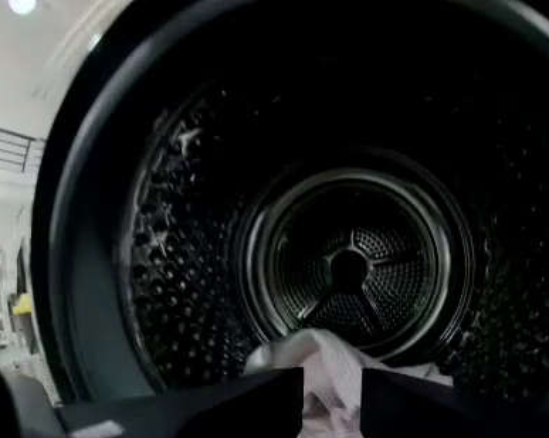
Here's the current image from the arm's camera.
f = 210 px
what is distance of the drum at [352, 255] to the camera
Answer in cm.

46.8cm

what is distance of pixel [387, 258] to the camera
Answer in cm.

42.9cm

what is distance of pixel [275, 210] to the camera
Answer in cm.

52.9cm

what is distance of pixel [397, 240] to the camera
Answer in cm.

42.7cm

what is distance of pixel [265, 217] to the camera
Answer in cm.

53.1cm

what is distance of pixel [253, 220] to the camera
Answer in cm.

53.0cm

